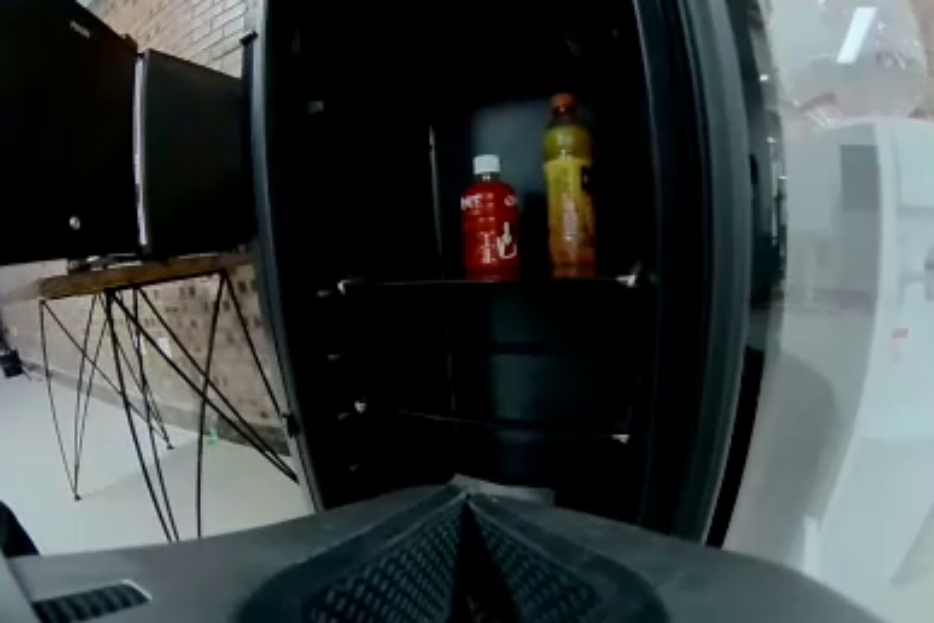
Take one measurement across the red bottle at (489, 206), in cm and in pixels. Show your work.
True size ≈ 15.2 cm
Edges: (489, 155), (489, 281)
Apparent size = 281 − 155 = 126 px
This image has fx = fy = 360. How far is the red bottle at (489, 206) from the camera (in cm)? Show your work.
Distance = focal length × true size ÷ apparent size = 360 × 15.2 ÷ 126 = 43.4 cm
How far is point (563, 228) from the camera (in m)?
0.420
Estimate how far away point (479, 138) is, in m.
0.529
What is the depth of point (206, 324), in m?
1.326
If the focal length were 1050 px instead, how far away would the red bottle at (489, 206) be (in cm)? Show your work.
Distance = focal length × true size ÷ apparent size = 1050 × 15.2 ÷ 126 = 126.7 cm
